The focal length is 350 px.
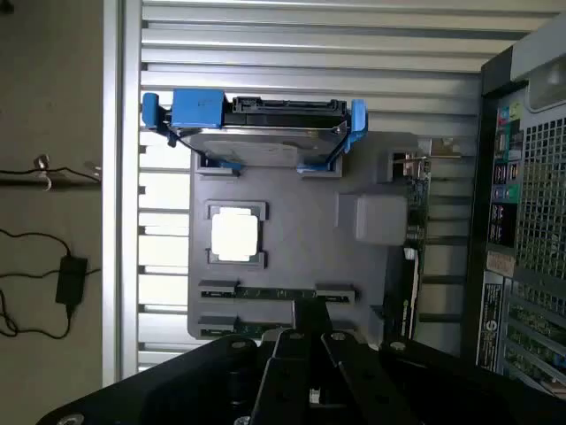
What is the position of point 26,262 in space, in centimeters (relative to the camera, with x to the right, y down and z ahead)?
(-91.3, 16.4, 123.1)

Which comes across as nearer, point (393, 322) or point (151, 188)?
point (393, 322)

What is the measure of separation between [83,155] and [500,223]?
50.70 inches

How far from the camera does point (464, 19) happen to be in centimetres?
33.2

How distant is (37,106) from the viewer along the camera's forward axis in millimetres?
1210

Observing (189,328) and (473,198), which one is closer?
(473,198)

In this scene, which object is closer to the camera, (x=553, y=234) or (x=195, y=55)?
(x=553, y=234)

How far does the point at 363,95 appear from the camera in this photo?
338 mm

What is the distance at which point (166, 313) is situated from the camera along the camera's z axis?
1.157 ft

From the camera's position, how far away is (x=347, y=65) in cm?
33.7

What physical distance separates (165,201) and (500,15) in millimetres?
372

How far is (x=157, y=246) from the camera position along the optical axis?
1.144ft

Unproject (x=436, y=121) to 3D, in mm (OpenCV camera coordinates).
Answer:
(150, -92, 337)

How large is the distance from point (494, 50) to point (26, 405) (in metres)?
1.73

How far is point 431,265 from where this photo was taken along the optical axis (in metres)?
0.35

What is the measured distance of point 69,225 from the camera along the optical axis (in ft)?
4.00

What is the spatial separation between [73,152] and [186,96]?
1.25 metres

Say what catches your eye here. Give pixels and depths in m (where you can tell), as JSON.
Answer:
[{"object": "power adapter", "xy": [68, 275], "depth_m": 1.219}, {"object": "square processor", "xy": [236, 235], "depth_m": 0.325}, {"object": "blue-framed hard drive", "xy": [256, 133], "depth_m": 0.189}, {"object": "ram", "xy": [256, 329]}, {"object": "grey fixture", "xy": [301, 204], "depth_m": 0.336}]
